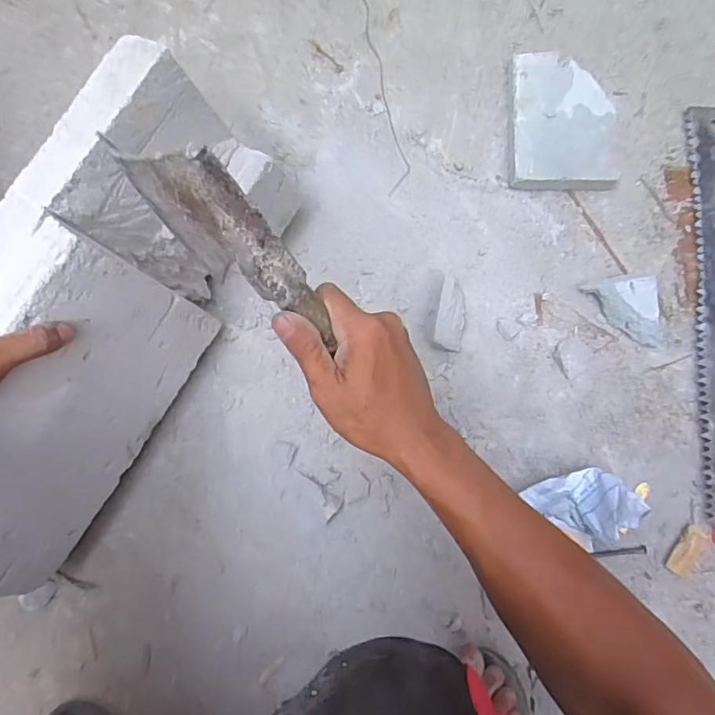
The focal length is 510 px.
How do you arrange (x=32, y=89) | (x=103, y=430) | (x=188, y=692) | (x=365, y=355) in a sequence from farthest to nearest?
(x=32, y=89) → (x=188, y=692) → (x=103, y=430) → (x=365, y=355)

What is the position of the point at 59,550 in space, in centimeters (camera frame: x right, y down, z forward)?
(-30.0, 19.5, 51.7)

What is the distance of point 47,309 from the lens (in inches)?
15.09

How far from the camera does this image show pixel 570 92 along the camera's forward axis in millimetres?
586

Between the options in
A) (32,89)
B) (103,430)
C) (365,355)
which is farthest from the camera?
(32,89)

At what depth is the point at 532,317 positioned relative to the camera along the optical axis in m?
0.58

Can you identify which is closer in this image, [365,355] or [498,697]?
[365,355]

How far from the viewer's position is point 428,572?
0.56 metres

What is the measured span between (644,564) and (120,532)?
0.57 metres

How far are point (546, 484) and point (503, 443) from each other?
60 mm

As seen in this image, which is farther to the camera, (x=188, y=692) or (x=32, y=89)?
(x=32, y=89)

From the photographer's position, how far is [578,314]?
1.914ft

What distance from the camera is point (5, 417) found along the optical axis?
39.9 centimetres

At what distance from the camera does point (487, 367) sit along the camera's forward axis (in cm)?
57.9

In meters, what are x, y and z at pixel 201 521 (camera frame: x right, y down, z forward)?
(-0.173, 0.183, 0.570)

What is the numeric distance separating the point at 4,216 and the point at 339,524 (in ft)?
1.39

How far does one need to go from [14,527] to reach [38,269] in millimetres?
238

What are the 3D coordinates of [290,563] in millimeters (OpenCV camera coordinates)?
(-73, 224, 559)

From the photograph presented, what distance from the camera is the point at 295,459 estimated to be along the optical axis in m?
0.57

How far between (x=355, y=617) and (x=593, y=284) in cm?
45.0

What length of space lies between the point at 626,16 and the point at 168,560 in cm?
83.3

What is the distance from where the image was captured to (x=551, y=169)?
577 millimetres

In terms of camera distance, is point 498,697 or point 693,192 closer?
point 498,697
